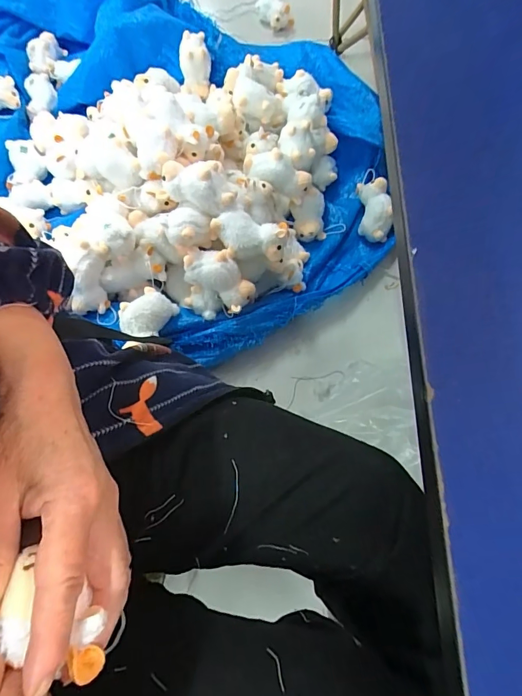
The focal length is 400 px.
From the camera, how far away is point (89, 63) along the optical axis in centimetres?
88.8

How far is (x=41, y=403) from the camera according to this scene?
8.28 inches

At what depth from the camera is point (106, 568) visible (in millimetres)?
197

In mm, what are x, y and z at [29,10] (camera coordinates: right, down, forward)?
(-556, -810, 960)

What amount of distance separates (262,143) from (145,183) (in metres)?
0.256

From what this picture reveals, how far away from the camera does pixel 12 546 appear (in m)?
0.183

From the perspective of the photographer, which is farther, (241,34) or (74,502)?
(241,34)

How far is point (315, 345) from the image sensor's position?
2.538 feet

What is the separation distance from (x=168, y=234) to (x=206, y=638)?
0.543 m

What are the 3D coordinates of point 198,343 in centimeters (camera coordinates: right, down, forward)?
(-10.6, -0.8, 68.0)

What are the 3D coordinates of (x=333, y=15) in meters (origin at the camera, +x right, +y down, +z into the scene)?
(0.196, -0.902, 1.083)

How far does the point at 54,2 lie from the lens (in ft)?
3.143

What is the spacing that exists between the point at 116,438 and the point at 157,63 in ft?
3.018

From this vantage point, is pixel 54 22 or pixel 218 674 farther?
pixel 54 22

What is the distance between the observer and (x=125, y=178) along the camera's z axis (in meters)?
0.686

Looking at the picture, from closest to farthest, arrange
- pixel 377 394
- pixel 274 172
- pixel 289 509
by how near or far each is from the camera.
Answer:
1. pixel 289 509
2. pixel 377 394
3. pixel 274 172

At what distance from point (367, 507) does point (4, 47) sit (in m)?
1.203

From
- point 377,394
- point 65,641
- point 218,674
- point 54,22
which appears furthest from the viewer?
point 54,22

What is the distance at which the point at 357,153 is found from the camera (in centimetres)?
84.6

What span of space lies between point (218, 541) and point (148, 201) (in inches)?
21.86

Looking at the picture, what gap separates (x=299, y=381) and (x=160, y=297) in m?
0.287

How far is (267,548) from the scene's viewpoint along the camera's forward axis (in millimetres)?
327

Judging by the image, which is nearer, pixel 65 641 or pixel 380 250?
pixel 65 641
